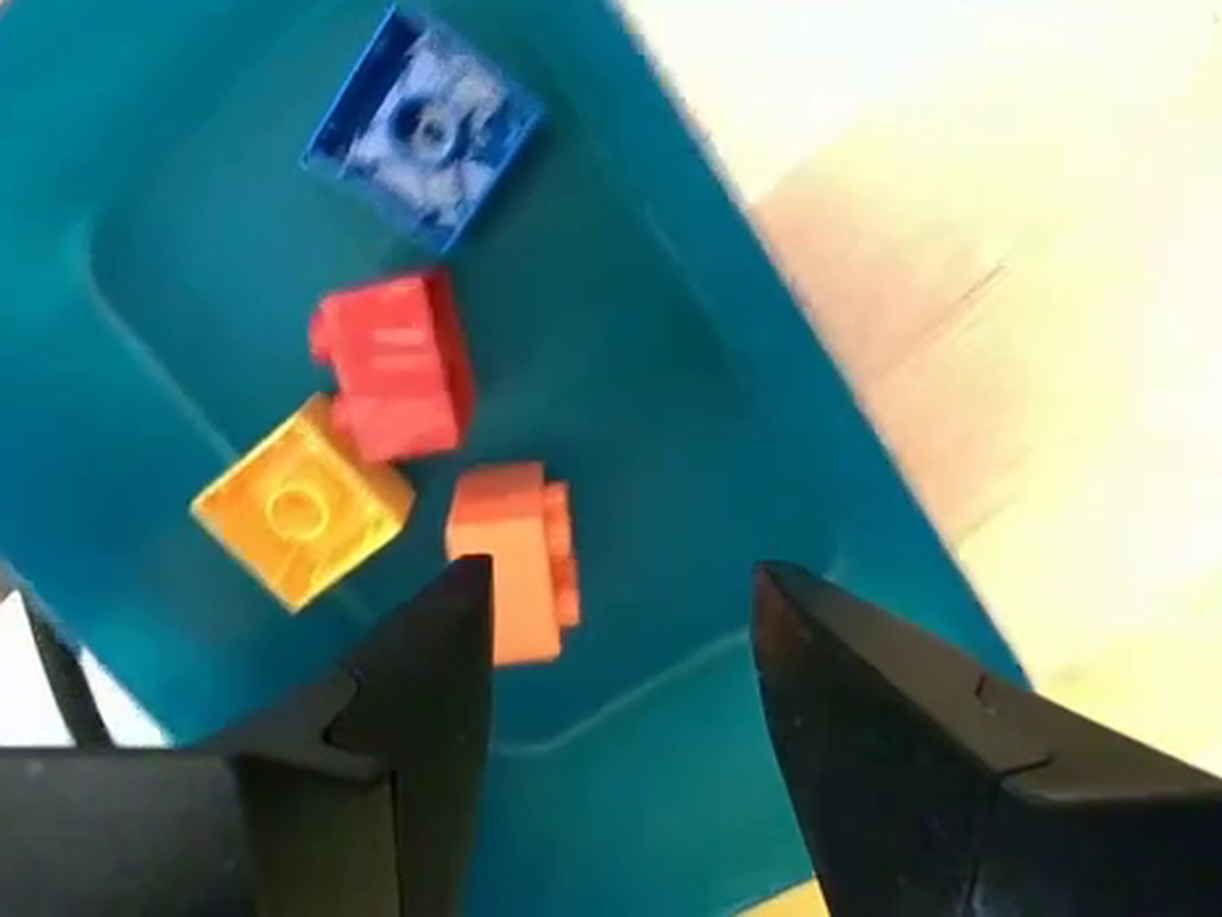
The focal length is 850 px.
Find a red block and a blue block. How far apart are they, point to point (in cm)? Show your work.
Red block: at (387, 337), depth ~ 15.6 cm
Blue block: at (421, 132), depth ~ 15.7 cm
Gap in the image plane ~ 3.9 cm
Depth gap = 15.7 - 15.6 = 0.1 cm
Total distance = sqrt(gap in the image plane**2 + depth gap**2) = sqrt(3.9**2 + 0.1**2) = 3.9 cm
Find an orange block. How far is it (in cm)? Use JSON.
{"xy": [508, 518], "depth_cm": 17.0}
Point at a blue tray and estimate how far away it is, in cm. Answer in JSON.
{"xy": [59, 256], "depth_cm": 17.8}
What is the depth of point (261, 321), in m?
0.19
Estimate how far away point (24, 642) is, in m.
0.19
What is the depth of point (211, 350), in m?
0.19
